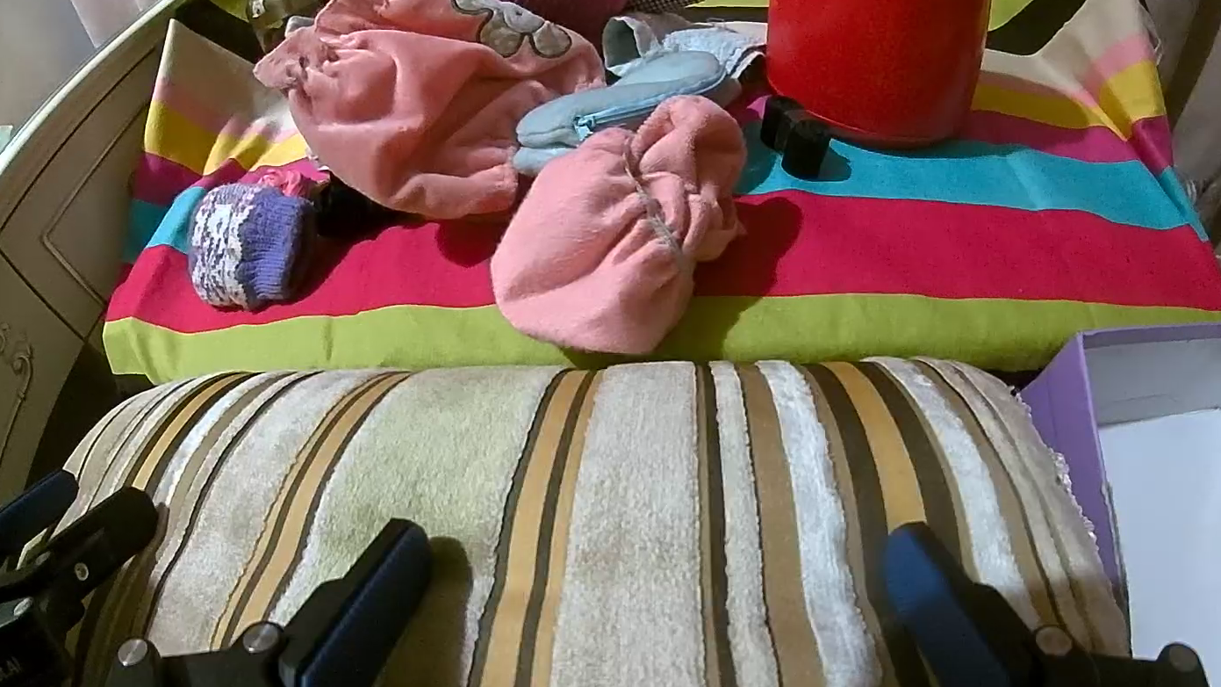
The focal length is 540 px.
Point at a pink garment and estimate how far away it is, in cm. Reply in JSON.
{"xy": [420, 99], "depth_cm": 20.7}
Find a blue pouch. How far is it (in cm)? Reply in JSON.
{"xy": [614, 110], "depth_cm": 20.9}
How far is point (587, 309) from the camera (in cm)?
17.8
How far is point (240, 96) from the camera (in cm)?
35.9
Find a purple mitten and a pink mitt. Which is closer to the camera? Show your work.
Purple mitten: pixel (246, 241), depth ≈ 23.7 cm
Pink mitt: pixel (623, 241), depth ≈ 18.1 cm
Comparison: 18.1 < 23.7
Answer: pink mitt
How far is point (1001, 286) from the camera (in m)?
0.221
